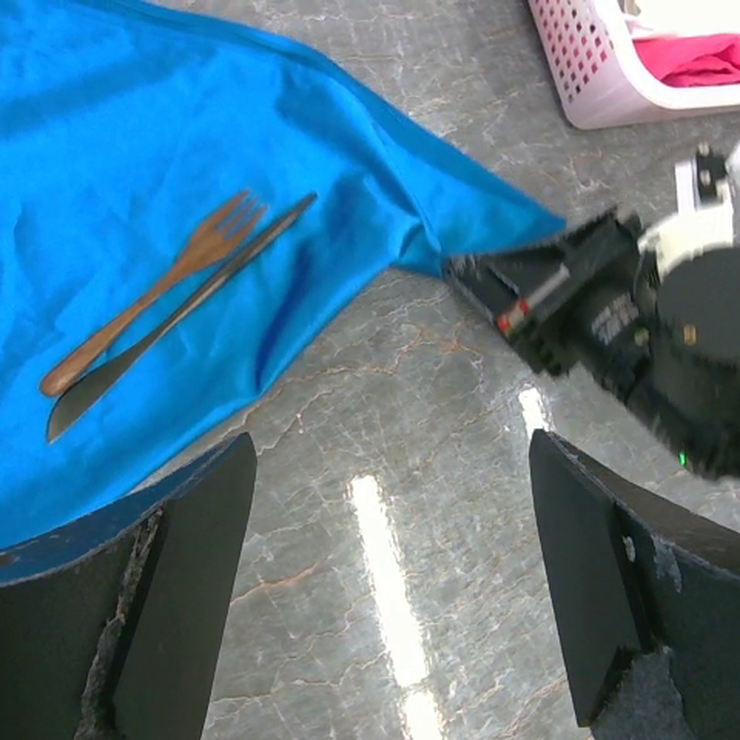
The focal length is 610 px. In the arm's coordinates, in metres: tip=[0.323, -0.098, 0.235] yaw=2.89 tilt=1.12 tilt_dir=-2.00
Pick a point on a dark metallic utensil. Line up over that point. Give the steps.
Dark metallic utensil: pixel (91, 386)
Where the gripper would land: (268, 478)
Offset right in the picture ≈ -0.098 m
Offset up in the picture ≈ 0.049 m
Picture right, in the arm's axes = (cos(yaw), sin(yaw)) = (cos(2.89), sin(2.89)) = (-0.969, 0.249)
Picture up, in the arm's axes = (-sin(yaw), cos(yaw)) = (-0.249, -0.969)
Move = offset right * picture right + offset up * picture up = -0.098 * (-0.969, 0.249) + 0.049 * (-0.249, -0.969) = (0.083, -0.072) m
New position = tip + move = (0.323, -0.098) + (0.083, -0.072) = (0.406, -0.170) m
Distance to move = sqrt(0.083^2 + (-0.072)^2) = 0.110 m
Lined up already (within 0.02 m)? 0.110 >= 0.02, so no
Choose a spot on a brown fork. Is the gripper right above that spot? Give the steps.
Brown fork: pixel (232, 222)
Where the gripper would land: (268, 478)
Offset right in the picture ≈ -0.029 m
Offset up in the picture ≈ 0.154 m
Picture right, in the arm's axes = (cos(yaw), sin(yaw)) = (cos(2.89), sin(2.89)) = (-0.969, 0.249)
Picture up, in the arm's axes = (-sin(yaw), cos(yaw)) = (-0.249, -0.969)
Move = offset right * picture right + offset up * picture up = -0.029 * (-0.969, 0.249) + 0.154 * (-0.249, -0.969) = (-0.010, -0.156) m
New position = tip + move = (0.323, -0.098) + (-0.010, -0.156) = (0.313, -0.254) m
Distance to move = sqrt((-0.010)^2 + (-0.156)^2) = 0.156 m
Lined up (within 0.02 m)? 0.156 >= 0.02, so no
